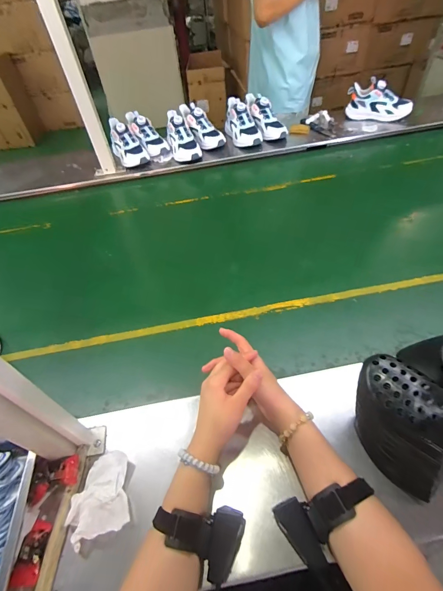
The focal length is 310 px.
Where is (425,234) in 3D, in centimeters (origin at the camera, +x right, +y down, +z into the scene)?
(53.4, -16.1, 81.4)

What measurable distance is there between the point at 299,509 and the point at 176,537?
0.480 ft

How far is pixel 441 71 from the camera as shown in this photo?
139.4 centimetres

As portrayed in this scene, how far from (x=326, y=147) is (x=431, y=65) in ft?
2.808

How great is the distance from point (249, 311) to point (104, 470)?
0.375 m

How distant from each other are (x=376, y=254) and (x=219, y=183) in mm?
604

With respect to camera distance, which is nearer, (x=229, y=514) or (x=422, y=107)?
(x=229, y=514)

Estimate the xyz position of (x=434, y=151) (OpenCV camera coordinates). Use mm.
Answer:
(744, -503, 1086)

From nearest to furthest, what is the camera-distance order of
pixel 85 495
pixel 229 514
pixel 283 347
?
pixel 229 514 < pixel 85 495 < pixel 283 347

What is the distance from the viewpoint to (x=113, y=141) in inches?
41.45

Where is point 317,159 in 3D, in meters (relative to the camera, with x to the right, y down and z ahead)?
(0.330, -0.468, 1.070)

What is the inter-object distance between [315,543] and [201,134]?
1112mm

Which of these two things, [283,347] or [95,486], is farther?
[283,347]

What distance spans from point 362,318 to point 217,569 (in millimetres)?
469

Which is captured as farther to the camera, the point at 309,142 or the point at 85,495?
the point at 309,142

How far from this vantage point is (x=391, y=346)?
576 mm

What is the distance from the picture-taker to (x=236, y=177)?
1130 mm

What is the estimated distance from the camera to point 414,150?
42.68 inches

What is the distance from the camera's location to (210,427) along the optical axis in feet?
1.315

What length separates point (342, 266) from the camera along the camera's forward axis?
2.478 ft

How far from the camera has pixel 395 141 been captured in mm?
1093

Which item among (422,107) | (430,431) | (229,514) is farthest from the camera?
(422,107)

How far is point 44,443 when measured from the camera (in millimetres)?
428
